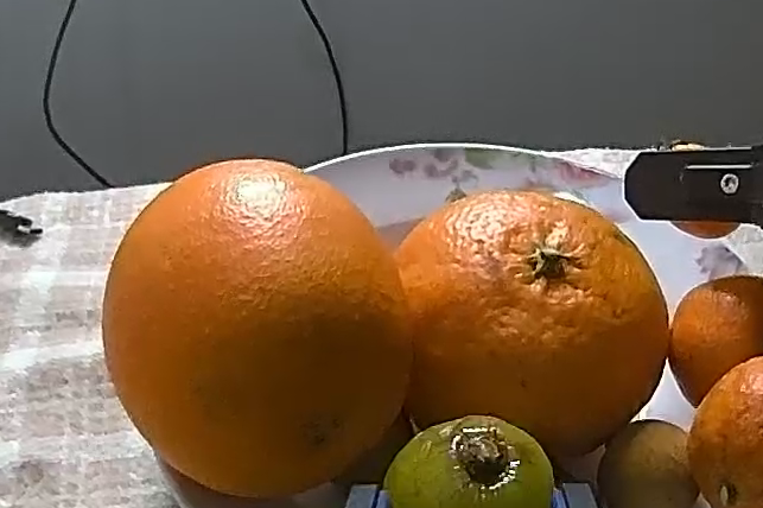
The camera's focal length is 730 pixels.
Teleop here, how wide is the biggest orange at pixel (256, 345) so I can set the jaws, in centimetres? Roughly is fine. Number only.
6
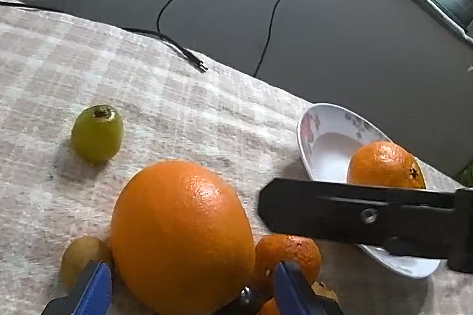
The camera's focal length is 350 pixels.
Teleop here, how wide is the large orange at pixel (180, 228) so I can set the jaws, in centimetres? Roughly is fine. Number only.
6
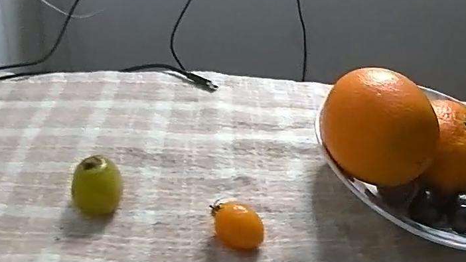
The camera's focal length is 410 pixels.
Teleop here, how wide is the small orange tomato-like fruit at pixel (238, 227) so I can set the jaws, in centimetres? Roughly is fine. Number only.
3
